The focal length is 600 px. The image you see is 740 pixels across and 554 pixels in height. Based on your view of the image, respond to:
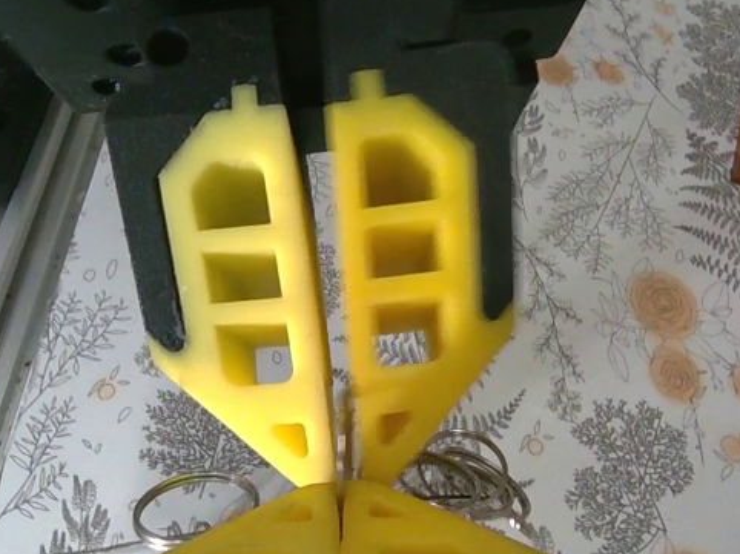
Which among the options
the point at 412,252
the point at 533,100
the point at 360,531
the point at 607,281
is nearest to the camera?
the point at 360,531

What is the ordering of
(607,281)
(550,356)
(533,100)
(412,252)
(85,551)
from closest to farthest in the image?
1. (412,252)
2. (85,551)
3. (550,356)
4. (607,281)
5. (533,100)

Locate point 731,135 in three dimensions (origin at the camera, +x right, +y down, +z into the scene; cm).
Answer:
(23.9, -9.4, 41.0)

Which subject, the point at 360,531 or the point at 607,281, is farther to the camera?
the point at 607,281

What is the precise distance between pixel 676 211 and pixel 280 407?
350mm

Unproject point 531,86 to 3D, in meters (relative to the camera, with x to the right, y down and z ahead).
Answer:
(0.035, -0.041, 0.133)

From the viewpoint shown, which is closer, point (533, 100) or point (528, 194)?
point (528, 194)

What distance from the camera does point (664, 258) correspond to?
0.354 m

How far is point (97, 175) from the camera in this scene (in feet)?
1.054

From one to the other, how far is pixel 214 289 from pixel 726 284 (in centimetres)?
34.7

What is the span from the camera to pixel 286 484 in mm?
263

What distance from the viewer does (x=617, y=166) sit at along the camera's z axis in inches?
15.04

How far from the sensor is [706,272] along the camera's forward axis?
354 mm

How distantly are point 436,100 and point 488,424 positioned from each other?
231 millimetres

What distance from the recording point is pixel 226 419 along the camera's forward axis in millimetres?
90

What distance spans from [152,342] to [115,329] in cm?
21.5

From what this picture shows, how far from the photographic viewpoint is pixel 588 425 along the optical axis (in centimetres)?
29.9

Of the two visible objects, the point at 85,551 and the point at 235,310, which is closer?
the point at 235,310

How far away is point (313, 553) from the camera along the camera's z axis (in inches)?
2.68

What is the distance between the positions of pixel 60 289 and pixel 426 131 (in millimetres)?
259

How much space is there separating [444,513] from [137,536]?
213 millimetres

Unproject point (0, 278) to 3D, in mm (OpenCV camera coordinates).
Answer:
(-185, 1, 287)

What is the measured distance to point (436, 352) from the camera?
0.314 feet
